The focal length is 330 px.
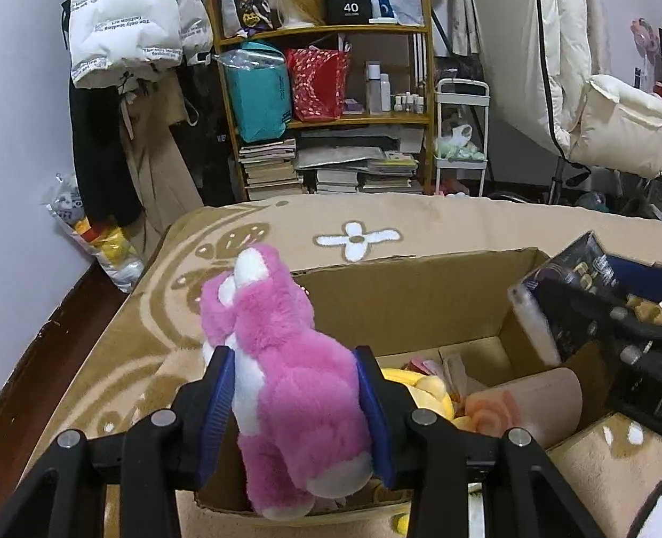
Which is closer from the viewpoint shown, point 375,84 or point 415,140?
point 375,84

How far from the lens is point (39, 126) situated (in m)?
0.661

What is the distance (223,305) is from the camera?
0.400 feet

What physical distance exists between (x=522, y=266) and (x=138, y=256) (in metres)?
1.110

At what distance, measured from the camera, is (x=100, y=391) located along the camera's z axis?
26.1 cm

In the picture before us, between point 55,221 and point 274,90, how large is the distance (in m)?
0.850

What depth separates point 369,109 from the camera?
107.4 cm

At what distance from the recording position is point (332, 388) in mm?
93

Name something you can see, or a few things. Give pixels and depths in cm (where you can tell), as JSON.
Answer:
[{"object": "pink plush bear", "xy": [293, 381], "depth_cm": 9.4}, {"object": "white cart", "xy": [463, 136], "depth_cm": 103.5}, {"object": "wooden shelf", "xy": [330, 120], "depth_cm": 101.0}, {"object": "cream chair", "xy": [618, 125]}, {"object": "open cardboard box", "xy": [405, 296], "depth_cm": 23.5}, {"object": "plastic bag", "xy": [101, 243], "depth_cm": 88.4}]

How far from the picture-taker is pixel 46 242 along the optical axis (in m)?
0.777

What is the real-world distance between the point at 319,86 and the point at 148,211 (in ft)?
2.284

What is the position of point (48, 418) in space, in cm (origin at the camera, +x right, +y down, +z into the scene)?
(-83.8, 46.2, 63.9)

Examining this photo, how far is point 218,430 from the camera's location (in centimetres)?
8.1

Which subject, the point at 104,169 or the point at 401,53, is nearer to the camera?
the point at 104,169

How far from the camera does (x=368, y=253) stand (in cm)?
40.6

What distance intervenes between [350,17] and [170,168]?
759 millimetres

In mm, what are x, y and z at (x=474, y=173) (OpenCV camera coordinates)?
(540, -350, 1106)

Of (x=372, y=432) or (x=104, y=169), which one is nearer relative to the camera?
(x=372, y=432)
